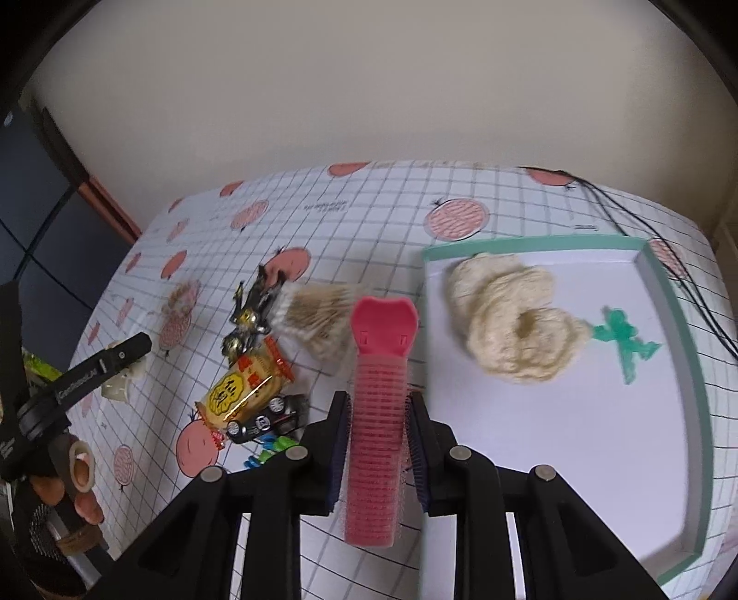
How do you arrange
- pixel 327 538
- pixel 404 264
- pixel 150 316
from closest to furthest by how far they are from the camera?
1. pixel 327 538
2. pixel 404 264
3. pixel 150 316

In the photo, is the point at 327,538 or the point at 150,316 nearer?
the point at 327,538

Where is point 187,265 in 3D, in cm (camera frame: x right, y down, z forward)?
(-31.0, -9.9, 39.1)

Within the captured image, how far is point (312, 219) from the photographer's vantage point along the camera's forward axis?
13.25 inches

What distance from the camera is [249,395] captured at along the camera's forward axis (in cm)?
20.7

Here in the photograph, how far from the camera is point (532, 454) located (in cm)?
15.1

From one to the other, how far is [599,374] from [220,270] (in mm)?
436

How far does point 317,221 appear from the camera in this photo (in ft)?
1.09

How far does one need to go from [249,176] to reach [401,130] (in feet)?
1.12

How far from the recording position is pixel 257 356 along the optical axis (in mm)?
224

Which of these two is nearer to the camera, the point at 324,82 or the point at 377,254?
the point at 377,254

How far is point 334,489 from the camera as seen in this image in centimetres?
7.3

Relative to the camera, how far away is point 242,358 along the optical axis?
0.738 feet

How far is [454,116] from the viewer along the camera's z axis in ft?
0.98

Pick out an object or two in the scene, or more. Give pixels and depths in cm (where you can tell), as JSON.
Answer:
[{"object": "cream scrunchie", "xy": [512, 318], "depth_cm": 16.7}, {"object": "pink hair roller", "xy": [376, 415], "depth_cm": 10.9}, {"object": "desk", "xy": [369, 221], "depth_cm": 30.4}, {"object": "green-rimmed tray", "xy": [692, 415]}]

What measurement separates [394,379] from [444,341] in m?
0.11

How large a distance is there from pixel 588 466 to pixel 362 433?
0.523 feet

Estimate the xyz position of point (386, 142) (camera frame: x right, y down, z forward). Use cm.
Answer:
(1.8, -27.5, 36.4)
